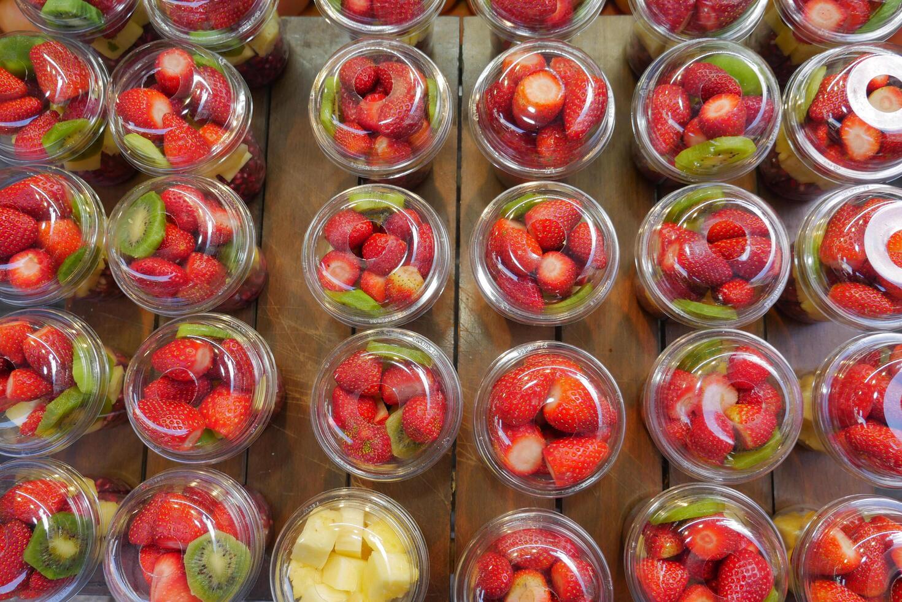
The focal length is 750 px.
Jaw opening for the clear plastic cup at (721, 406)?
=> ~9.4 cm
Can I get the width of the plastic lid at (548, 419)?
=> ~9.6 cm
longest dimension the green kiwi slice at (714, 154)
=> ~5.2 cm
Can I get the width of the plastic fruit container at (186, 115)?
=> ~9.0 cm
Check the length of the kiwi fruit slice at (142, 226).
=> ~4.3 cm
